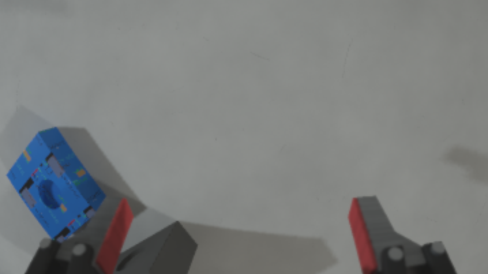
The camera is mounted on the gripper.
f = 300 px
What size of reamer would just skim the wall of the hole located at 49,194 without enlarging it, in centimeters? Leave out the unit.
2.8
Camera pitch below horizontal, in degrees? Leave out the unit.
78
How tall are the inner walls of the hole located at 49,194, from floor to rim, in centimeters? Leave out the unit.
0.8
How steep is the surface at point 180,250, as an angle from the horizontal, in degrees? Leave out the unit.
90
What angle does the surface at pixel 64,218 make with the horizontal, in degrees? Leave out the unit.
0
